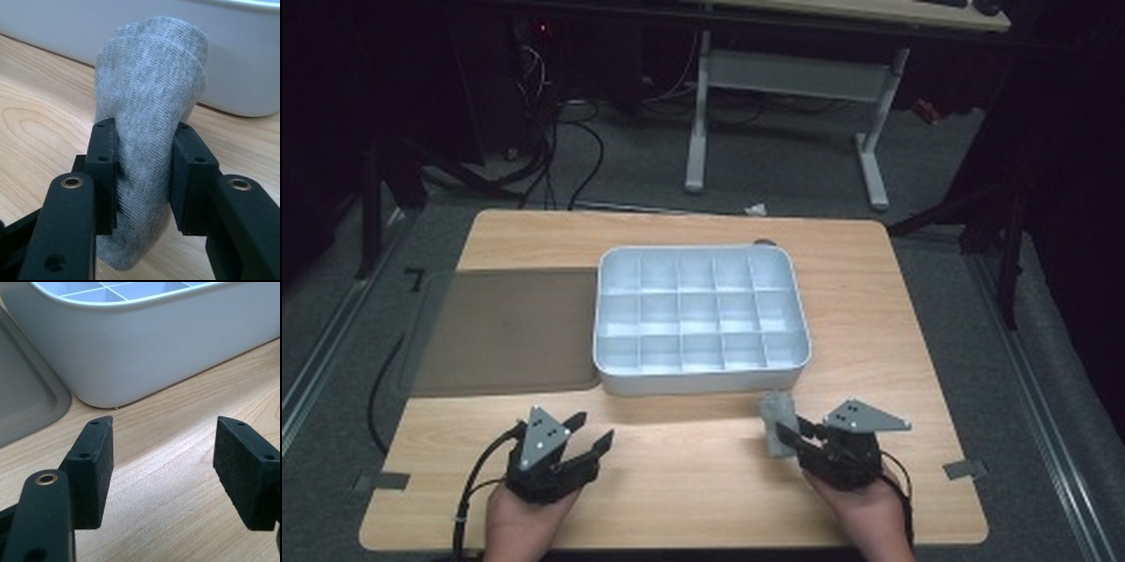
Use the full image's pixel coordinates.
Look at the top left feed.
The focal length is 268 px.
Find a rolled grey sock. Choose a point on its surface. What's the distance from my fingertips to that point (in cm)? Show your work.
Where the fingertips would meet: pixel (139, 148), depth ≈ 11.2 cm
Rolled grey sock: pixel (146, 108), depth ≈ 8.0 cm
Forward = object depth − fingertip depth = 8.0 − 11.2 = -3.2 cm
Right of the fingertips ≈ 0.0 cm
Down from the fingertips ≈ -1.4 cm
Distance = √(forward² + right² + down²) = √((-3.2)² + 0.0² + (-1.4)²) = 3.5 cm
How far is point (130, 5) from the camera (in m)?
0.149
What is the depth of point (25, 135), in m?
0.190
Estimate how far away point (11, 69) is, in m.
0.239
